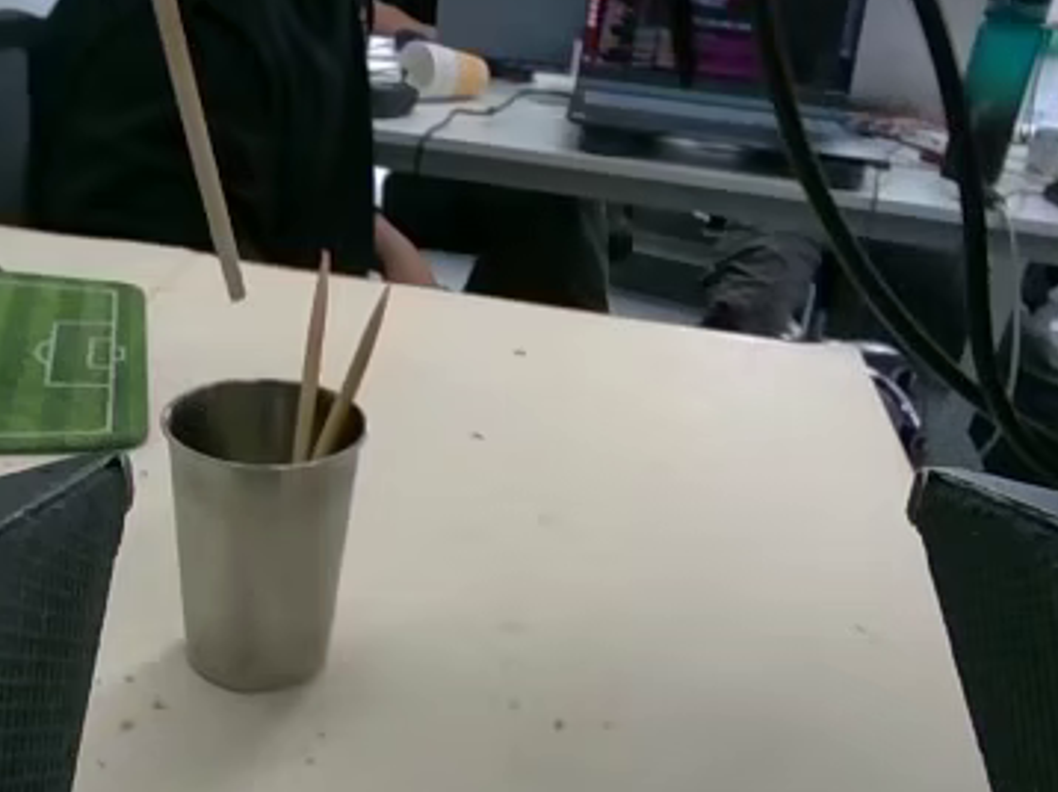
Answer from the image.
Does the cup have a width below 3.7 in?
Yes

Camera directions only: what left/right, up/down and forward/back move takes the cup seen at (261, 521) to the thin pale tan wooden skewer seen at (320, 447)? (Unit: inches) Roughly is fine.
1 right; 1 up; 1 forward

